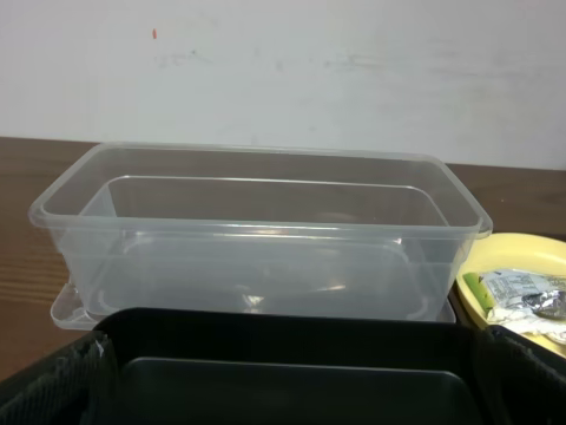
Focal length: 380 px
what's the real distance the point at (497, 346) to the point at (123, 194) The 3D distance between the point at (497, 346) and the point at (123, 194) comes to 35.0 centimeters.
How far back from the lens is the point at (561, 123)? The range from the camera to the point at (561, 123) is 56.3 centimeters.
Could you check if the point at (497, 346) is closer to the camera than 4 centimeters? No.
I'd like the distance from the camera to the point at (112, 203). The camera is separated from the point at (112, 203) by 36.1 centimeters.
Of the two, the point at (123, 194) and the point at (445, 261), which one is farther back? Between the point at (445, 261) and the point at (123, 194), the one that lies farther from the camera is the point at (123, 194).
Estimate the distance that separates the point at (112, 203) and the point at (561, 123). As the crow flies, the point at (112, 203) to the point at (561, 123) is 62.7 centimeters.
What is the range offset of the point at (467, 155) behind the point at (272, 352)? Measured from the camera, the point at (467, 155) sits behind the point at (272, 352) by 31.9 centimeters.
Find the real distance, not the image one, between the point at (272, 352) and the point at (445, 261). From the point at (272, 352) to the point at (445, 261) it is 13.9 centimeters.
